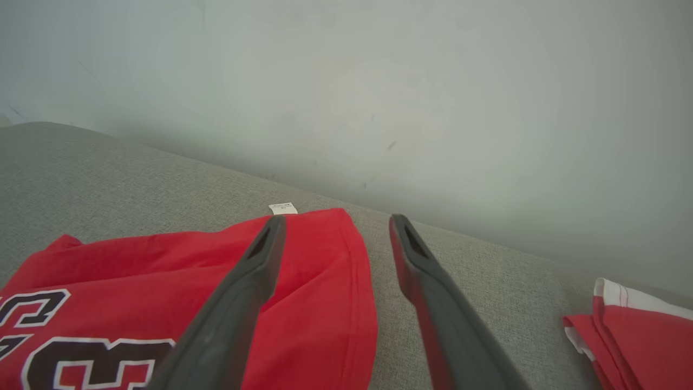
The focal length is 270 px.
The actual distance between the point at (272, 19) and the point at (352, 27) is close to 3.0 inches.
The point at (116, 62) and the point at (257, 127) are 7.3 inches apart.
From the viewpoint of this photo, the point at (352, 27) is 9.4 inches away.
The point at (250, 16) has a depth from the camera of 9.8 inches.
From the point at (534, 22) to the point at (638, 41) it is 3.4 inches.
